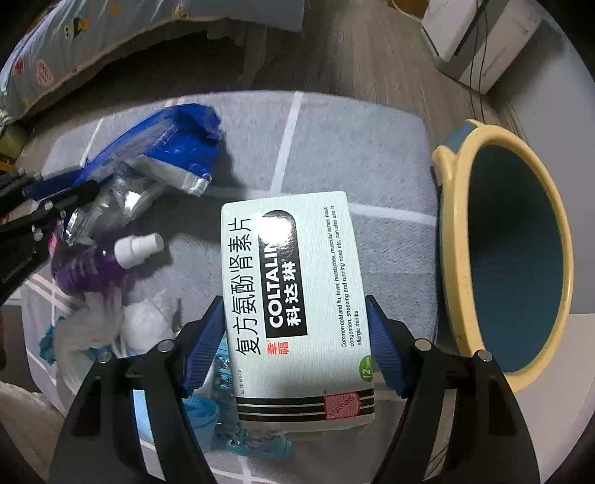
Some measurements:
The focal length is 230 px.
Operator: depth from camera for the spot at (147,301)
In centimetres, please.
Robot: 14.5 cm
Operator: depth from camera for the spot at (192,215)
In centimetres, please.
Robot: 15.5 cm
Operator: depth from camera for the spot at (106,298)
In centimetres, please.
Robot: 14.3 cm
